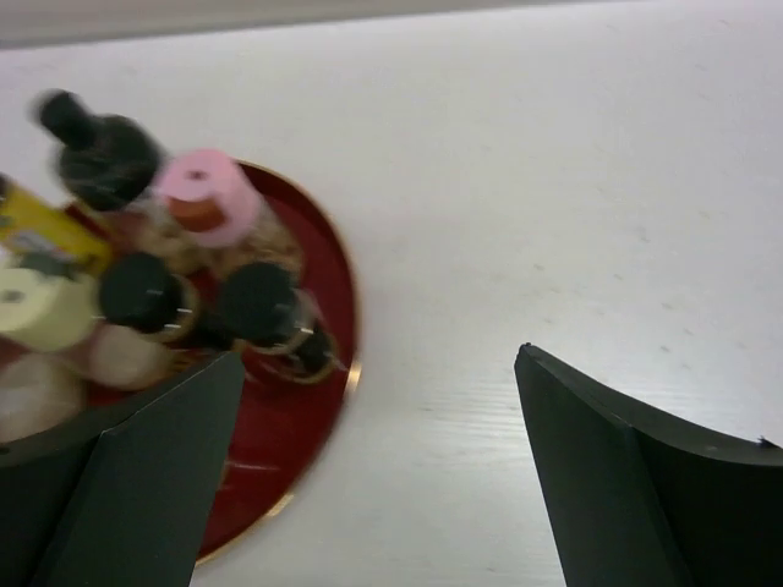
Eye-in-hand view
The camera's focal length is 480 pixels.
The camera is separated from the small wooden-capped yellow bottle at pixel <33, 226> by 0.305 meters.
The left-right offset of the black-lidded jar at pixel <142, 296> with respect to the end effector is 0.120 meters left.
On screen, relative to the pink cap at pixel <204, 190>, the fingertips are lower.
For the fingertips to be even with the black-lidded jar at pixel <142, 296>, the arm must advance 0.074 meters.
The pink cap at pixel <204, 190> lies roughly 0.166 meters from the fingertips.
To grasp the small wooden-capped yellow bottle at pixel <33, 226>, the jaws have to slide left.
